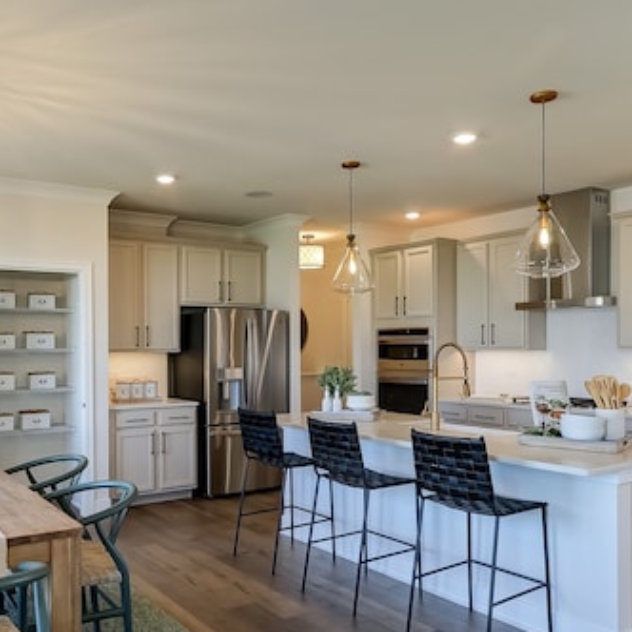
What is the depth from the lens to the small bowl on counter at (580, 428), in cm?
338.7
